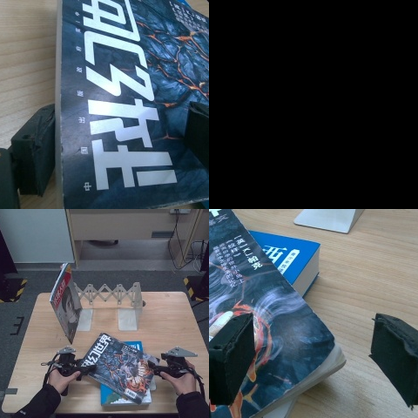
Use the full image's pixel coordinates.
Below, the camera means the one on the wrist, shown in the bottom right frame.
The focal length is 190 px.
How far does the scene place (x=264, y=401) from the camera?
0.289 ft

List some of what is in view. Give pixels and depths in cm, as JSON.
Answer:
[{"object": "blue book", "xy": [287, 255], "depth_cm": 15.9}]

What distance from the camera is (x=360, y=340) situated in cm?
16.1

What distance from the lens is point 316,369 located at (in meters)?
0.098

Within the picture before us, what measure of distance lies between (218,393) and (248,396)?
0.067ft

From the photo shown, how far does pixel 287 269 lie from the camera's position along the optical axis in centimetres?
14.9

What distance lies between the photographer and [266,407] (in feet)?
0.284

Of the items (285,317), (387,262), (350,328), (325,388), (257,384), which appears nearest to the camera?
(257,384)

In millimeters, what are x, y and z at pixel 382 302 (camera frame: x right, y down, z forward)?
(63, -10, 181)

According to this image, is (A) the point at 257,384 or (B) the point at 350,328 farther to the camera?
(B) the point at 350,328

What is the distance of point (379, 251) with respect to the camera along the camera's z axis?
220mm

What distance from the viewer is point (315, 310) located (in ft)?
0.594

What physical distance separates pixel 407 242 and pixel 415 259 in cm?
3.0

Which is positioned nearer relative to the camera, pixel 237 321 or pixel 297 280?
pixel 237 321

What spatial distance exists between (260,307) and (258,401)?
54mm

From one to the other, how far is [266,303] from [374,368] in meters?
0.094

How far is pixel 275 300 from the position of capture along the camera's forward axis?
120 mm

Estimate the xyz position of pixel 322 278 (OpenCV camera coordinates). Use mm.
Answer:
(9, -38, 204)
